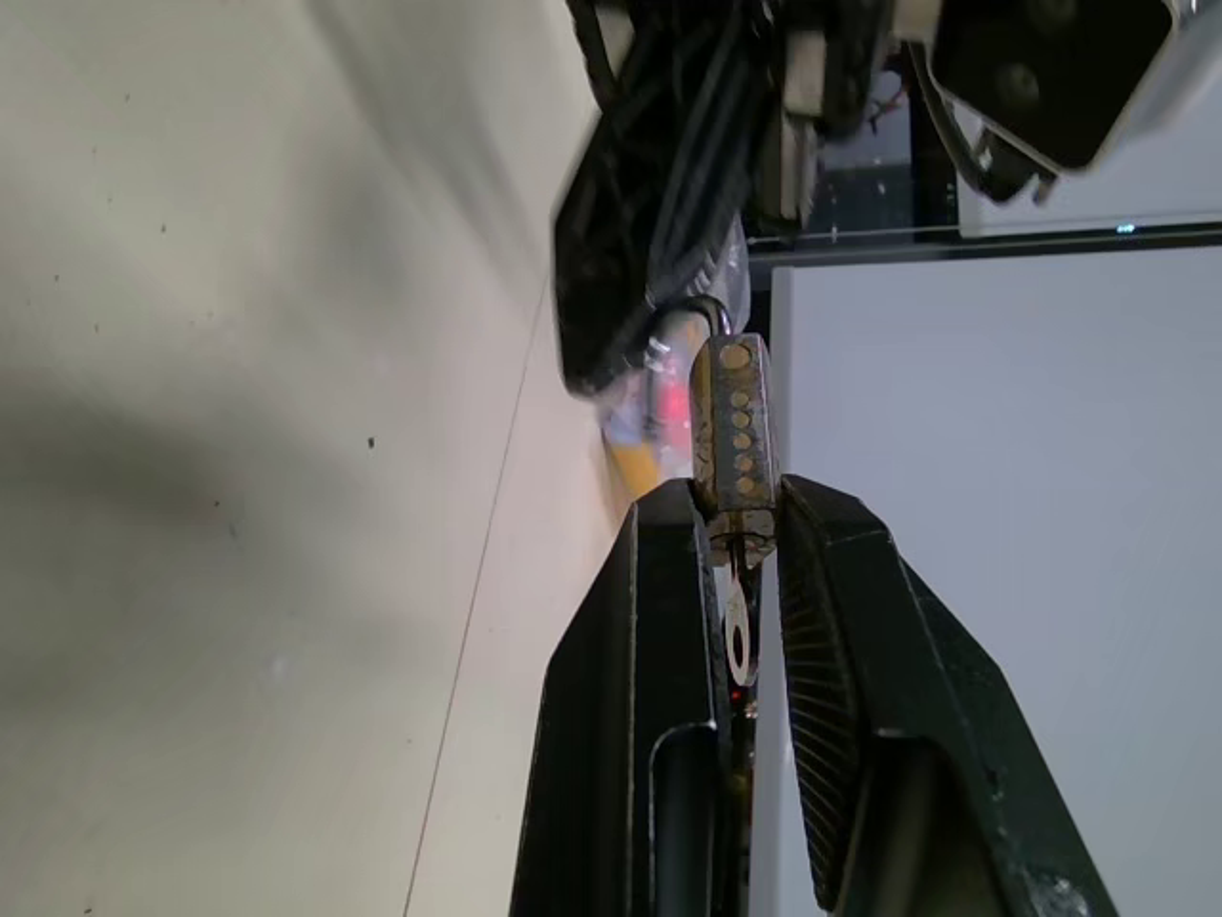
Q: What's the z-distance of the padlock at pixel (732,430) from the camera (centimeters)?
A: 10.1 cm.
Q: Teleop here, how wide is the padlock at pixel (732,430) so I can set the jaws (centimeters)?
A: 1.1 cm.
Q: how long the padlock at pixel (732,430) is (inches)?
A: 1.4 in.
